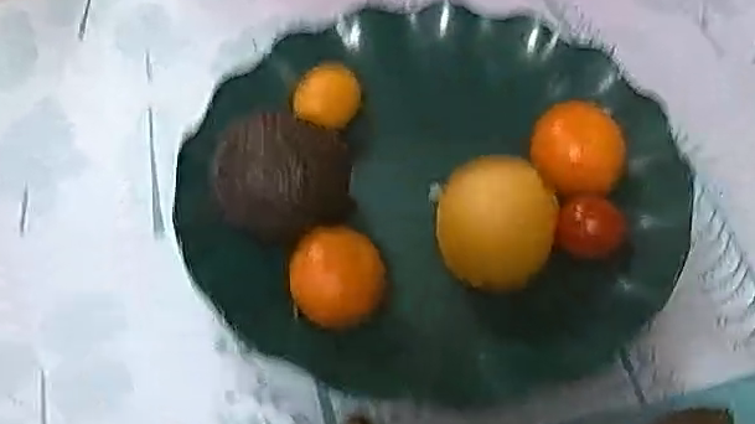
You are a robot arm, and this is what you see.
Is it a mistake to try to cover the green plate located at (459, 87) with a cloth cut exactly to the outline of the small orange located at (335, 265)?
yes

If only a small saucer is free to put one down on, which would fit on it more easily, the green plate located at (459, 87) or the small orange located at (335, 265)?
the small orange

